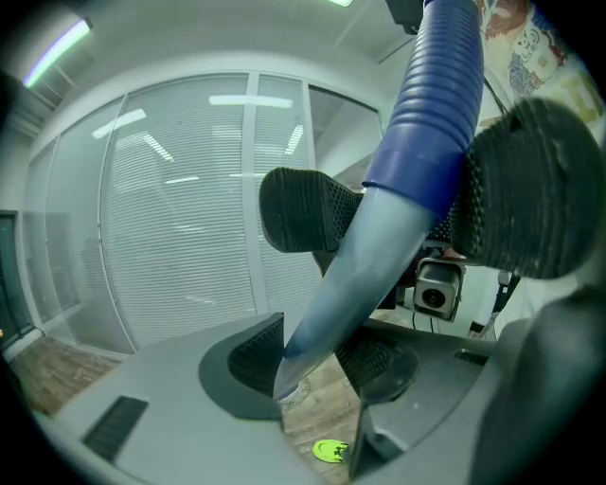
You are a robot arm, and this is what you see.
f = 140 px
Is the surface at (284, 301) nearer the camera than the surface at (355, 140), or is it the reverse? Answer: the surface at (284, 301)
how far is the surface at (237, 214) from the surface at (250, 135) in real life Answer: roughly 0.620 meters
the depth at the surface at (288, 138)? Answer: roughly 1.017 meters
What's the depth to the surface at (250, 135)? Answer: roughly 0.905 meters
